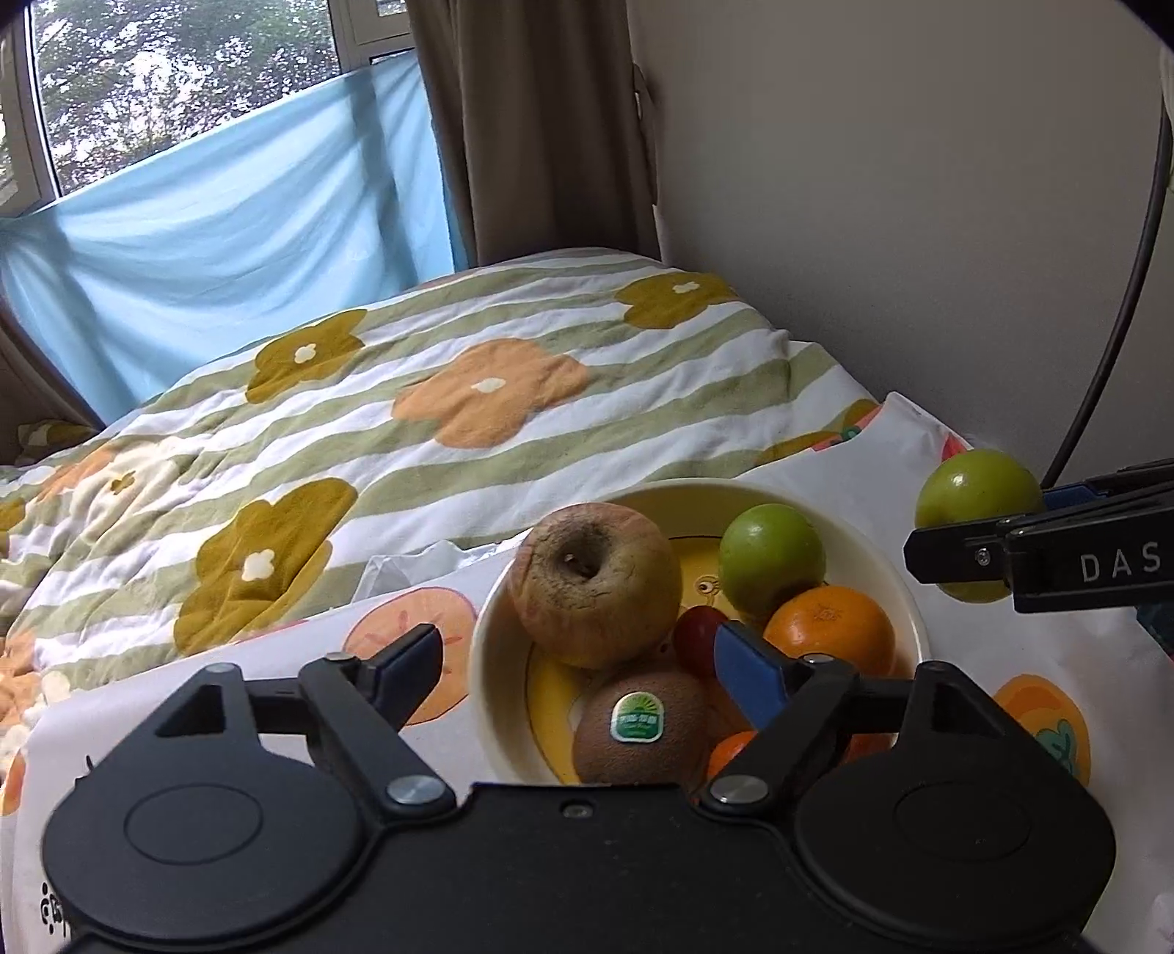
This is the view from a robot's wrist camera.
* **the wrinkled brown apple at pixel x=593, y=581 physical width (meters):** 0.070
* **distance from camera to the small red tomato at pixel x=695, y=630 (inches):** 8.6
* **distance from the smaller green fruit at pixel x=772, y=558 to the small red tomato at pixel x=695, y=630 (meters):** 0.049
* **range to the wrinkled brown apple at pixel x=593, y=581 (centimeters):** 21.7
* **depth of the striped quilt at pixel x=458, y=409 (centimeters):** 76.7
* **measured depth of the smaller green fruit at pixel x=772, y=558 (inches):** 9.1
